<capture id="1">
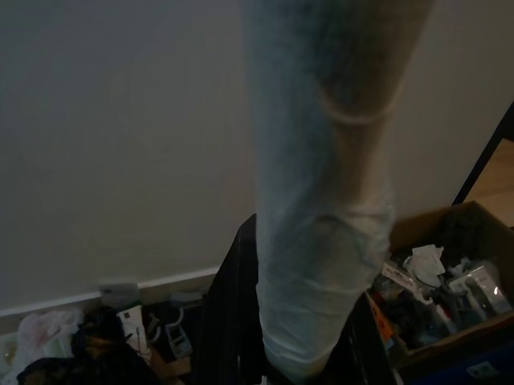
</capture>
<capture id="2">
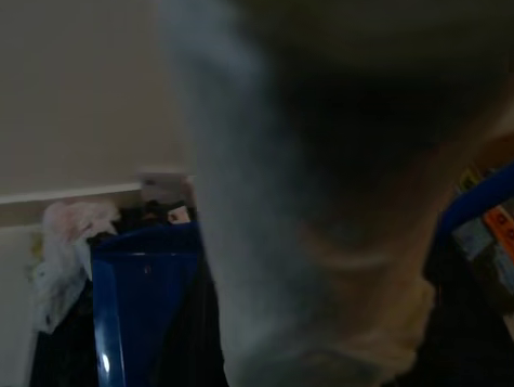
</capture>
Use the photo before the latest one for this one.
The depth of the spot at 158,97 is 445 millimeters.
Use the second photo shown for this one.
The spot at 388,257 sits 54 millimeters from the camera.
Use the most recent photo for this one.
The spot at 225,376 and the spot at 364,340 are 21 millimeters apart.
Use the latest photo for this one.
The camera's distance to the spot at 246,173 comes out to 52 millimeters.
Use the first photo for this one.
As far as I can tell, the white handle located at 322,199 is 53 millimeters from the camera.
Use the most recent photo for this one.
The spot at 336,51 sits 43 millimeters from the camera.
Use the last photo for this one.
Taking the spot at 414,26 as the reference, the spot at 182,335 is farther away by 25 millimeters.
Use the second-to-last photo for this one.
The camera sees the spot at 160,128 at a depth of 475 millimeters.
